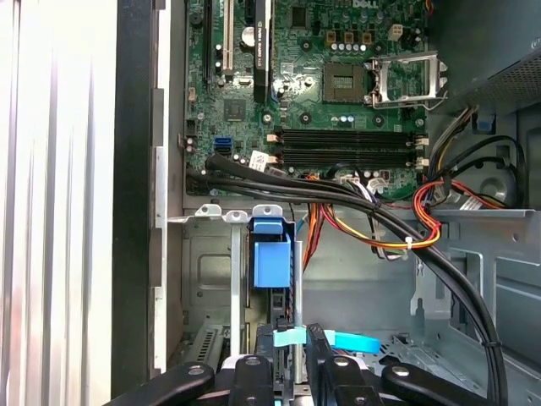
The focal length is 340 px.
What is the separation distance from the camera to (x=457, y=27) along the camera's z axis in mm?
302

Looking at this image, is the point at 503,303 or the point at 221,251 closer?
the point at 503,303

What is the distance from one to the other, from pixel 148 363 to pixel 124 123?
12.8cm

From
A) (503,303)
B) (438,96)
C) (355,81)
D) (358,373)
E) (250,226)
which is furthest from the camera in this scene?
(355,81)

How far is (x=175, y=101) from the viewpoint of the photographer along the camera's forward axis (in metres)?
0.309

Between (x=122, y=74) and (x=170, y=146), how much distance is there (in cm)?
11.8

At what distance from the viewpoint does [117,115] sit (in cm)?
17.6

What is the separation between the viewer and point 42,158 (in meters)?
0.342

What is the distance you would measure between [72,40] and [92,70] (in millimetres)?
38

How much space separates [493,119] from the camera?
359mm

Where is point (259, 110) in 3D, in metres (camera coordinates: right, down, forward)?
(-0.012, -0.097, 0.338)

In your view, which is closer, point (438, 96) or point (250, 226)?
point (250, 226)

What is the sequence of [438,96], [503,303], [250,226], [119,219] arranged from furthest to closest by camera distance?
[438,96] > [503,303] > [250,226] > [119,219]

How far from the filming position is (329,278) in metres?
0.357

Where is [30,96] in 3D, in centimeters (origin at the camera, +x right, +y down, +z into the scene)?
(-24.9, -11.3, 34.1)

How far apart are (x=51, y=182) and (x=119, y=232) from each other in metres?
0.226

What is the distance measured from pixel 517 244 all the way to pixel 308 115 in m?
0.210

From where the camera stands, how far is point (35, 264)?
34.2 cm

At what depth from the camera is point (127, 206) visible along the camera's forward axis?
6.90 inches

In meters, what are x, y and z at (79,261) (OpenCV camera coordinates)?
(-0.198, 0.057, 0.343)

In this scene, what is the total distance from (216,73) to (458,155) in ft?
0.876

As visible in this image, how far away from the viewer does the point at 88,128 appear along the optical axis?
344mm

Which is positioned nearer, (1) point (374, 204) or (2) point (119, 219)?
(2) point (119, 219)
